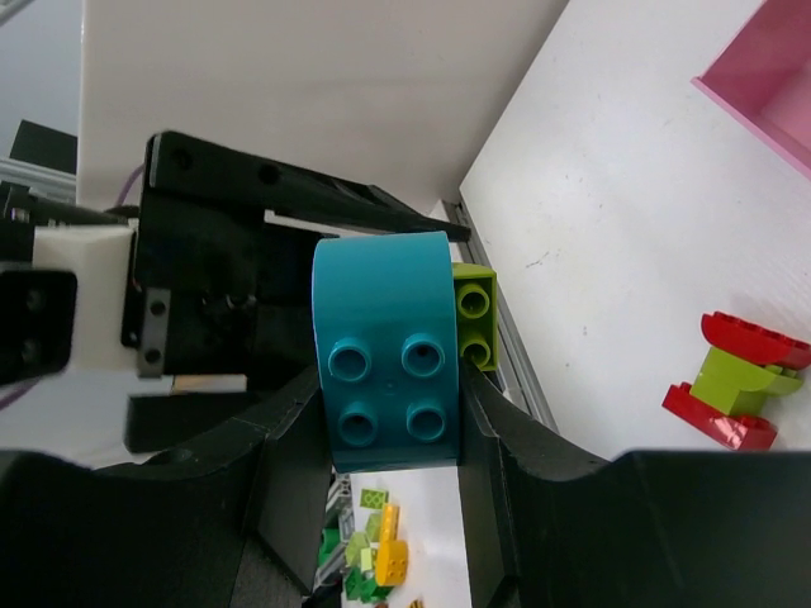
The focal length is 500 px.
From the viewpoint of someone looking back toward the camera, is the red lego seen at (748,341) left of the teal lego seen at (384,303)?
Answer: yes
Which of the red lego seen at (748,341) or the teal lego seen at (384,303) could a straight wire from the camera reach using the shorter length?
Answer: the teal lego
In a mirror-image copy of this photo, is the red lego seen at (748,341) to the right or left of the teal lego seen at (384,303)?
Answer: left
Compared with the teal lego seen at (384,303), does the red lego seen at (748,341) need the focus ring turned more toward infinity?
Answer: yes
